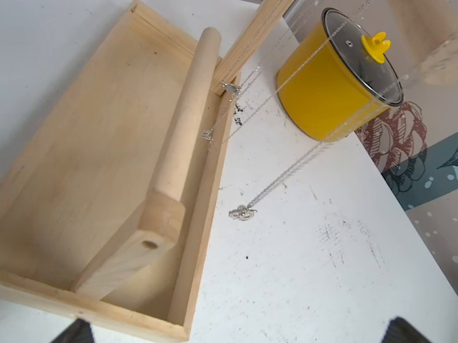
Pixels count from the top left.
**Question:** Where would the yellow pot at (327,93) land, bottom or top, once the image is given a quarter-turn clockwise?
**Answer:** bottom

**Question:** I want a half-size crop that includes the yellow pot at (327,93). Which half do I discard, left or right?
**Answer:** left

